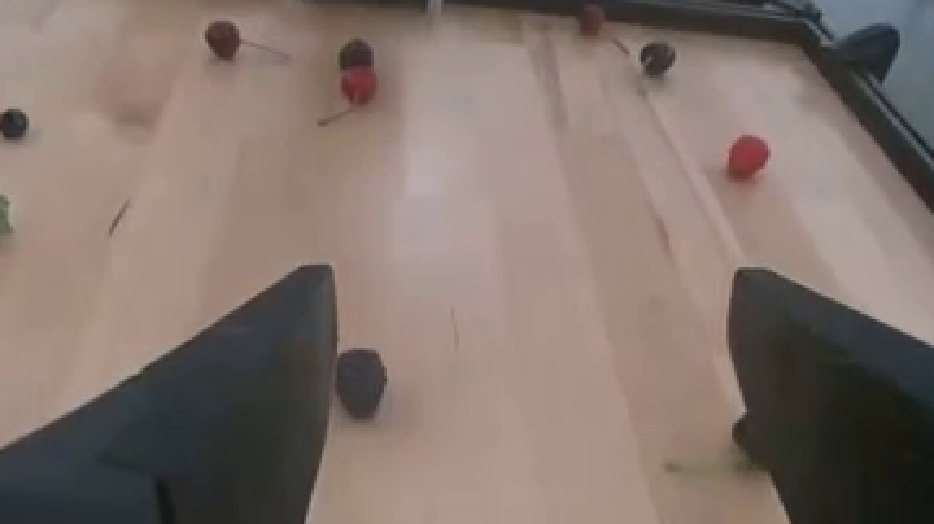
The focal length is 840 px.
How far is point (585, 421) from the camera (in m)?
0.361
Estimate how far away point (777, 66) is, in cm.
66.9
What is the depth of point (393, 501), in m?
0.316
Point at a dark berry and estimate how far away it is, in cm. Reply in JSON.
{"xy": [364, 380], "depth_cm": 34.1}
